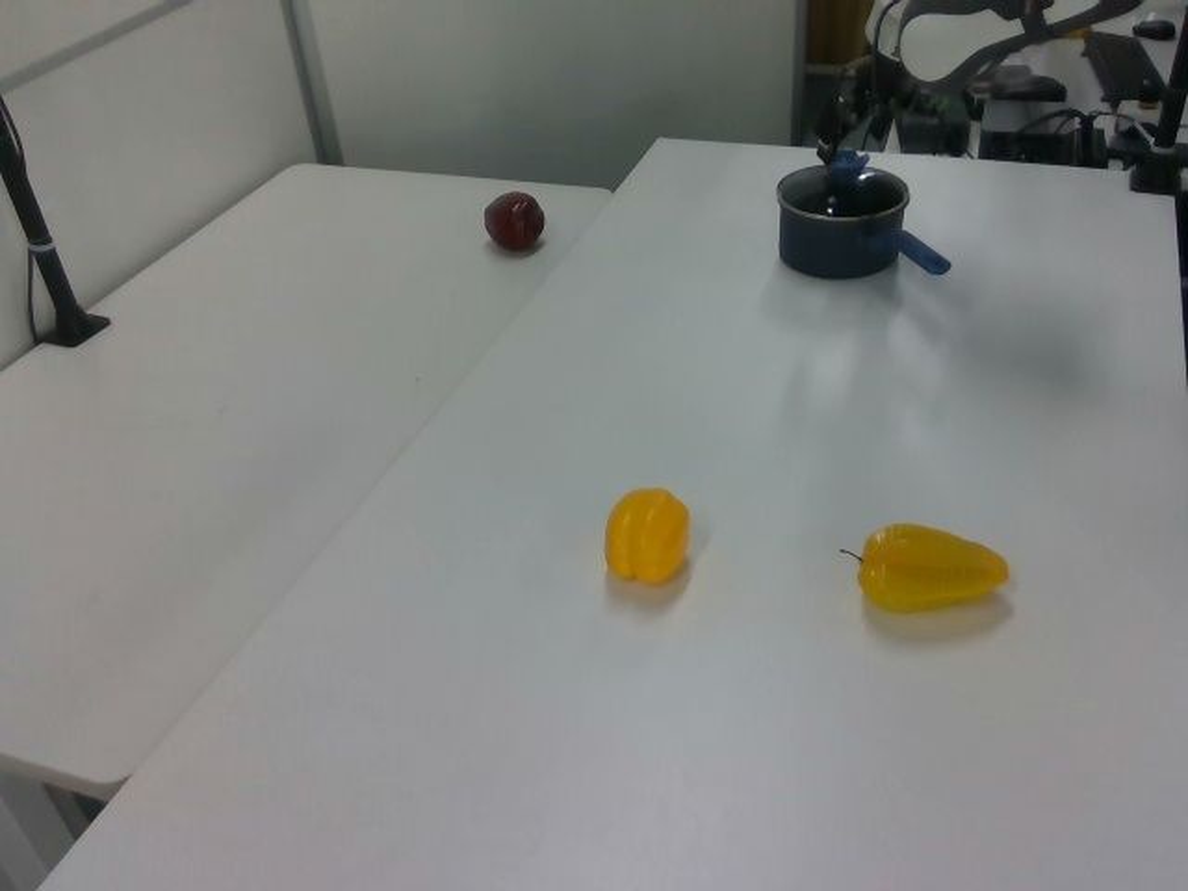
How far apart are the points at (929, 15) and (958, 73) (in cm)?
6.3
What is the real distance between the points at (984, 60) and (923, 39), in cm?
6.3
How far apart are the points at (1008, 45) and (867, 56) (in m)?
0.251
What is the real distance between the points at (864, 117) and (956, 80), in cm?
23.2
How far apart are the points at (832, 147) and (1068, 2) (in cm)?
40.3
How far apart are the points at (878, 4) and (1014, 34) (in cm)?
22.9
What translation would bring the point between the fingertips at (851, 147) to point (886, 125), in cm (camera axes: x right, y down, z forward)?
4.3, -2.6, -0.7
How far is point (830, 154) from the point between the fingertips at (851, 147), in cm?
5.2
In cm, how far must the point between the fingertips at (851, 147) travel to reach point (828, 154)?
5.3
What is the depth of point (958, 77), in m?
1.134
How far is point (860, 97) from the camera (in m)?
1.343
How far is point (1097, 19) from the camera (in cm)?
101.8
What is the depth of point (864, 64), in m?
1.319
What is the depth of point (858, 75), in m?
1.333
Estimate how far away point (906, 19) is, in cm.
114.4
